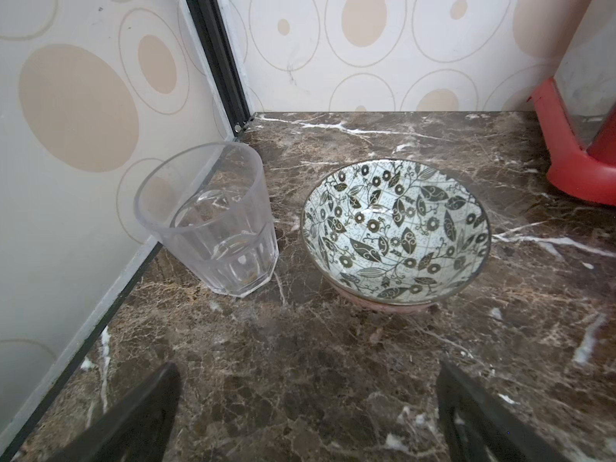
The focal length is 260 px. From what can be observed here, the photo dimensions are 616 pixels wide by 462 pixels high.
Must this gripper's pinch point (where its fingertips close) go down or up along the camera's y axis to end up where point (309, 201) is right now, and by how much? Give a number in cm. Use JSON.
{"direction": "up", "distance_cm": 7.0}

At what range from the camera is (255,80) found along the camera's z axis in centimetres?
43.1

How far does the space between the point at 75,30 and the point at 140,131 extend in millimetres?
94

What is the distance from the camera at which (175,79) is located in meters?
0.348

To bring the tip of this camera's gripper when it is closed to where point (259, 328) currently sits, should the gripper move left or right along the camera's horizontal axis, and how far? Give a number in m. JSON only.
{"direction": "left", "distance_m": 0.037}

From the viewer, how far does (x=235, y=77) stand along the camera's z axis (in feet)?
1.374

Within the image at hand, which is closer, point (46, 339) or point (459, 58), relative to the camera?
point (46, 339)

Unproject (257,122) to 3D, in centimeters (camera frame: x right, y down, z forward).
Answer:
(-7.7, -15.6, 39.8)

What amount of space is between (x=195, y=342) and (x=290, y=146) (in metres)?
0.245

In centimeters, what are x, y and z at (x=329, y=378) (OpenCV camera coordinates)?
(1.4, 8.9, 16.7)

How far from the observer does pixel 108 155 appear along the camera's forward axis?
0.897 feet

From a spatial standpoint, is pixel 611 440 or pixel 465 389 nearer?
pixel 465 389

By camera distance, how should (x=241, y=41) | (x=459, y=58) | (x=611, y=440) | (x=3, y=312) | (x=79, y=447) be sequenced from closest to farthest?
1. (x=79, y=447)
2. (x=611, y=440)
3. (x=3, y=312)
4. (x=459, y=58)
5. (x=241, y=41)

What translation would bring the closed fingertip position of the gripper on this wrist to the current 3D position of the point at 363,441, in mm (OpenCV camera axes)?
(31, 60, 50)

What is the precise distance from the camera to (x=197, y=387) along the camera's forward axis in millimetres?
175

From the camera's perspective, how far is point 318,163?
312 mm

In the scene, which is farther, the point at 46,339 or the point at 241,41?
the point at 241,41

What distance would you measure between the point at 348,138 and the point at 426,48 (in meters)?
0.154

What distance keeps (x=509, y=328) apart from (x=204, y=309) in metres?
0.221

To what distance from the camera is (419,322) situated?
7.15 inches

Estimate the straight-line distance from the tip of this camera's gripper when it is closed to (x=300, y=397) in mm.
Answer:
83

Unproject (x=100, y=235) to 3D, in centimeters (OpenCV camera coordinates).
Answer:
(-21.9, 0.4, 27.3)

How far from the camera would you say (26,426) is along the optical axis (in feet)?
0.696

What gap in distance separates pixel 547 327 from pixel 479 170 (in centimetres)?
15.5

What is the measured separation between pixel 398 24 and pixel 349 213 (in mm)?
274

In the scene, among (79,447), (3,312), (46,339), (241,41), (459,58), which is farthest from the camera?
(241,41)

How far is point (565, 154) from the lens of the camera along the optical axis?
0.217 meters
